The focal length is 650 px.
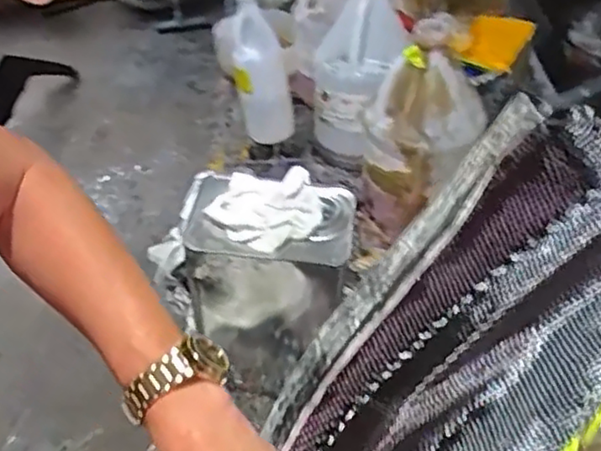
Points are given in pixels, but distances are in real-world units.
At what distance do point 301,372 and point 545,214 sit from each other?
20.0 cm

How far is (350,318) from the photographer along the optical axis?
447mm

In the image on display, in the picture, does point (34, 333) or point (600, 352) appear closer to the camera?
point (600, 352)

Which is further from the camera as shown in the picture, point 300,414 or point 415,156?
point 415,156

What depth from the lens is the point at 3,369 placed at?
164.4 cm

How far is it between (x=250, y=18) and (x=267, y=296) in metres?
0.438

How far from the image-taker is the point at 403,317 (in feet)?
1.417

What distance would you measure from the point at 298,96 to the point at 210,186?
621mm

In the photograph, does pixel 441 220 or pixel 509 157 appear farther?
pixel 441 220

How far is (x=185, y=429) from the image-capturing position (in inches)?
15.10

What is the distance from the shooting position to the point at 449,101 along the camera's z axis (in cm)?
79.2

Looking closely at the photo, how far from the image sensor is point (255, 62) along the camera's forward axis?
1.035m

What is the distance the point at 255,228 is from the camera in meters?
0.607

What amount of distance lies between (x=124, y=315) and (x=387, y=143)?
0.506 metres

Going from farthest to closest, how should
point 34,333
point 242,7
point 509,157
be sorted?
point 34,333
point 242,7
point 509,157

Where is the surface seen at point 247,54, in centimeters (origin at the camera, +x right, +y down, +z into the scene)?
(-8.4, -27.2, 103.2)

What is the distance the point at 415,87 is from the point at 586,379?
0.475 m

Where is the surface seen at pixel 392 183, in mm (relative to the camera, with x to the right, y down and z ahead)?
(123, -56, 878)

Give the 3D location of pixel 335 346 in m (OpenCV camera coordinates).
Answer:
(0.024, 0.082, 0.445)

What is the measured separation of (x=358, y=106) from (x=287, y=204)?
0.385m

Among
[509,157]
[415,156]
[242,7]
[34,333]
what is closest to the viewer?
[509,157]

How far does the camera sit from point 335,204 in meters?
0.648

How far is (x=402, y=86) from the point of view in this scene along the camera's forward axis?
0.822 metres
